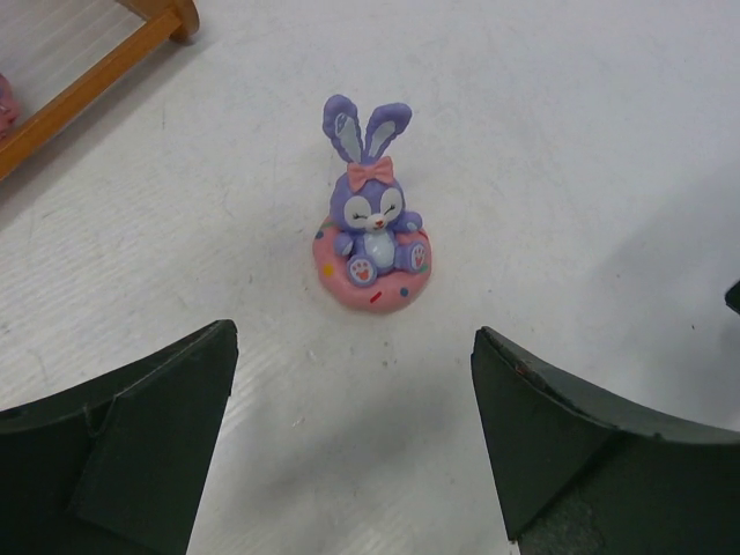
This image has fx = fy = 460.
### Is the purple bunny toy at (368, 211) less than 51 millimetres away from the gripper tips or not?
no

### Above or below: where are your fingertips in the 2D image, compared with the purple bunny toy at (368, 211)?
below

